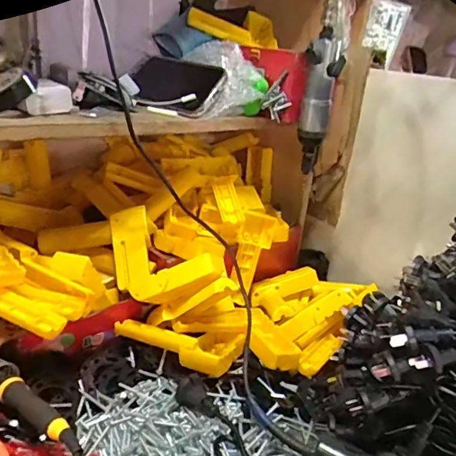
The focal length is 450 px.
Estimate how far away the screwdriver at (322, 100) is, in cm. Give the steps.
Edges: (325, 26), (308, 173)
True span across the view: about 20.6 cm
Apparent span = sqrt((325 - 308)^2 + (173 - 26)^2) = 148 px
Depth = focal length * true span / apparent span = 450 * 20.6 / 148 = 62.6 cm
